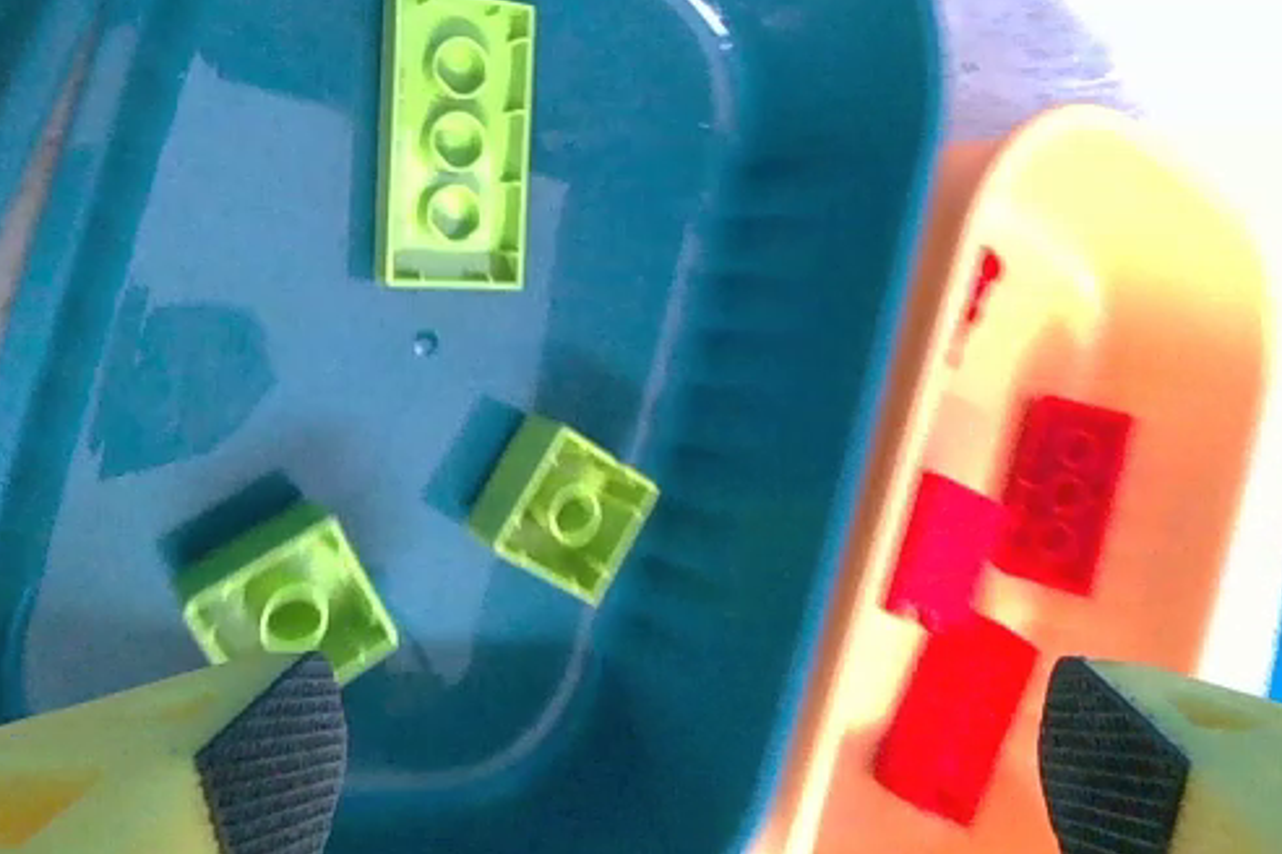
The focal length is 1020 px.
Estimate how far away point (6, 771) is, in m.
0.068
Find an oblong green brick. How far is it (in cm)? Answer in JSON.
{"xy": [462, 134], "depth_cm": 22.5}
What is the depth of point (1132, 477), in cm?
35.5
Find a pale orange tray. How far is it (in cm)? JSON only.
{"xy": [1160, 212], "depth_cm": 32.1}
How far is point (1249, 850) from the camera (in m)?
0.061
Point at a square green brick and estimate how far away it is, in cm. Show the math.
Pixel: (569, 509)
Opposite edges: (493, 468), (628, 546)
Size in the image = √((628 - 493)² + (546 - 468)²) = 156 px
Physical size ≈ 3.8 cm
Depth = focal length · physical size / size in the image = 1020 · 3.8 / 156 = 24.8 cm
